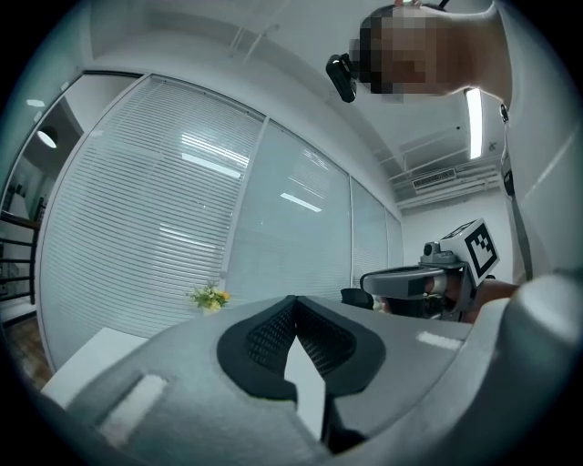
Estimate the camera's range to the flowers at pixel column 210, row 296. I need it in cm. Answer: 48.1 cm
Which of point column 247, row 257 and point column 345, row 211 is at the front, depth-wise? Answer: point column 247, row 257
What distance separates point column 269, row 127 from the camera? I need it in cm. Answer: 95.5 cm
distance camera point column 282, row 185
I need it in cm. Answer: 93.6 cm
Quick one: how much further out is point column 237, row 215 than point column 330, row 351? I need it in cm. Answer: 65.2 cm
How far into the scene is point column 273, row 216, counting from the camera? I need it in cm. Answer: 85.3 cm
